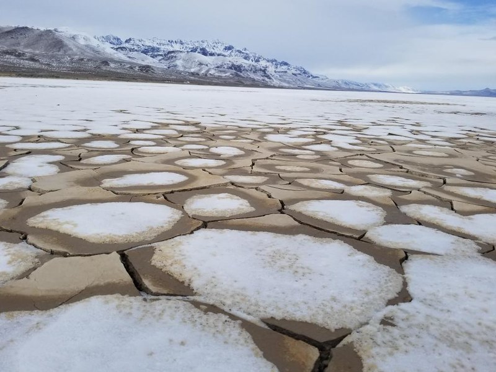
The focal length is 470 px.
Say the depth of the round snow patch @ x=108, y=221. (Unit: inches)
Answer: Looks like 69.7 in.
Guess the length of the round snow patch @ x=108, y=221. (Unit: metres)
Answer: around 0.580 m
